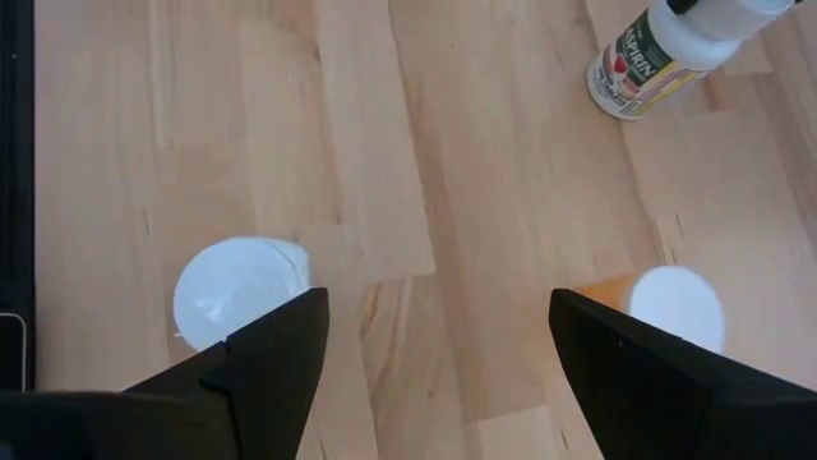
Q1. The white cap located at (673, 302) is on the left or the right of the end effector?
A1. Right.

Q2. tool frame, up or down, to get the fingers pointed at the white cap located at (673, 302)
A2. Down.

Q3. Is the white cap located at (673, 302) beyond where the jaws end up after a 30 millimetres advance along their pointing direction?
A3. Yep.

